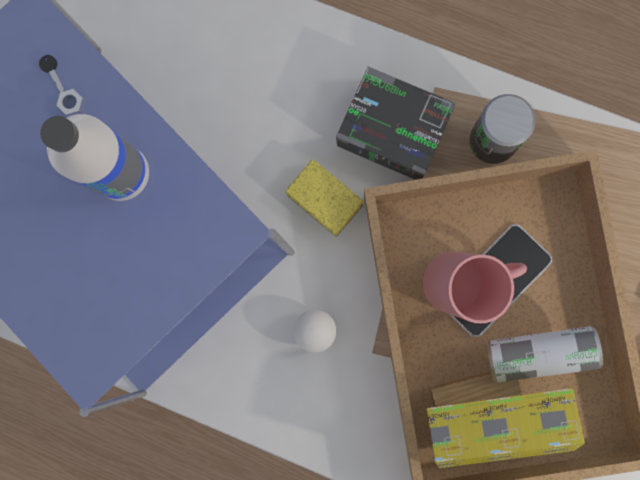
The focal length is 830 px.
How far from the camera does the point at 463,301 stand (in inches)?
43.25

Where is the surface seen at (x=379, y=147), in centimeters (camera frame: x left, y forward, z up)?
(-7.8, 108.4, 12.1)

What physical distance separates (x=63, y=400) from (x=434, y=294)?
1.276 metres

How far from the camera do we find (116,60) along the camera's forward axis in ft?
3.863

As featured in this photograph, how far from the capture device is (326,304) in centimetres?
112.8

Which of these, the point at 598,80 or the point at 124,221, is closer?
the point at 124,221

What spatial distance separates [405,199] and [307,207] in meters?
0.137

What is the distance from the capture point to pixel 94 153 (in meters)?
0.759

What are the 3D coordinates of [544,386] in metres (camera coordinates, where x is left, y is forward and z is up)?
(-0.298, 1.098, -0.194)

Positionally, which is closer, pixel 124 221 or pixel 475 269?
pixel 124 221

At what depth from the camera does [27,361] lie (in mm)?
2029

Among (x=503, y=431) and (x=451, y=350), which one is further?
(x=451, y=350)

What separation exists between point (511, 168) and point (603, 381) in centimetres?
31.0

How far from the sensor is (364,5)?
2.078 metres

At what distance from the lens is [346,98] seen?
3.791 ft

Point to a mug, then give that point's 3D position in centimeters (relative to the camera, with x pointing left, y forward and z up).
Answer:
(471, 285), at (-20.1, 110.0, -6.0)

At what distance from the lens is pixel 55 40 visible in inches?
36.68

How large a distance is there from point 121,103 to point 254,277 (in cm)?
32.0

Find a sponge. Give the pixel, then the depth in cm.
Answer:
(324, 197), 110.4 cm
